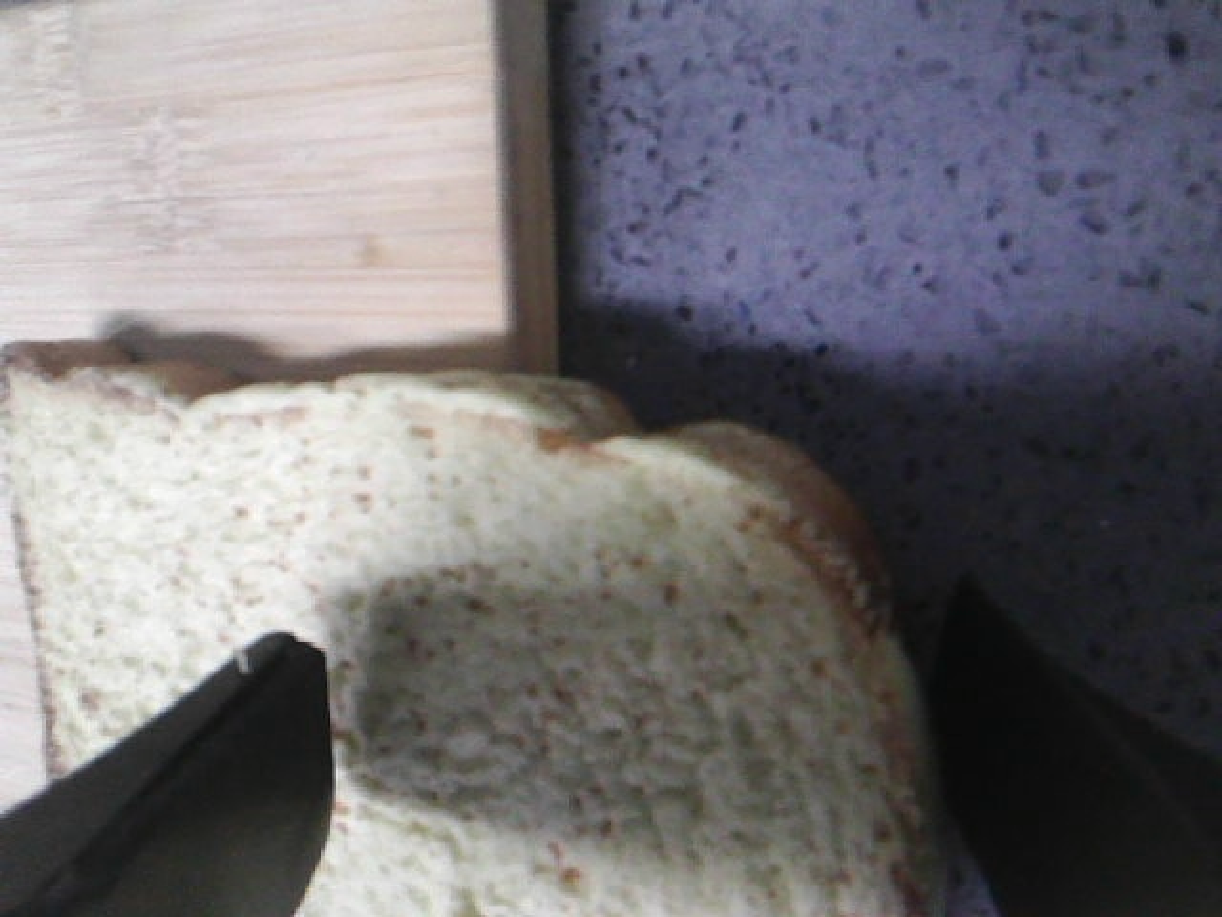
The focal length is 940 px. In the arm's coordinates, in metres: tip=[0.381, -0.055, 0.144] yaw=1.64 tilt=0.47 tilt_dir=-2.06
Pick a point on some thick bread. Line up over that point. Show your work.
Thick bread: at (625, 692)
Going straight down, the gripper lands at: (632, 691)
Gap right in the picture ~ -0.001 m
Gap up in the picture ~ 0.000 m
Picture right, in the arm's axes = (cos(yaw), sin(yaw)) = (cos(1.64), sin(1.64)) = (-0.069, 0.998)
Picture up, in the arm's axes = (-sin(yaw), cos(yaw)) = (-0.998, -0.069)
Move = gap right * picture right + gap up * picture up = -0.001 * (-0.069, 0.998) + 0.000 * (-0.998, -0.069) = (0.000, -0.001) m
Goal = tip + move = (0.381, -0.055) + (0.000, -0.001) = (0.381, -0.056) m
Length of the move = sqrt(0.000**2 + (-0.001)**2) = 0.001 m
Already lined up (within 0.02 m)? 0.001 < 0.02, so yes
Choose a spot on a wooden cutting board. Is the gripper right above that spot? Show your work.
Wooden cutting board: at (291, 190)
Going straight down, the gripper lands at: (632, 691)
Gap right in the picture ~ -0.061 m
Gap up in the picture ~ 0.068 m
Picture right, in the arm's axes = (cos(yaw), sin(yaw)) = (cos(1.64), sin(1.64)) = (-0.069, 0.998)
Picture up, in the arm's axes = (-sin(yaw), cos(yaw)) = (-0.998, -0.069)
Move = gap right * picture right + gap up * picture up = -0.061 * (-0.069, 0.998) + 0.068 * (-0.998, -0.069) = (-0.064, -0.066) m
Goal = tip + move = (0.381, -0.055) + (-0.064, -0.066) = (0.317, -0.121) m
Length of the move = sqrt((-0.064)**2 + (-0.066)**2) = 0.092 m
Lined up (within 0.02 m)? 0.092 >= 0.02, so no
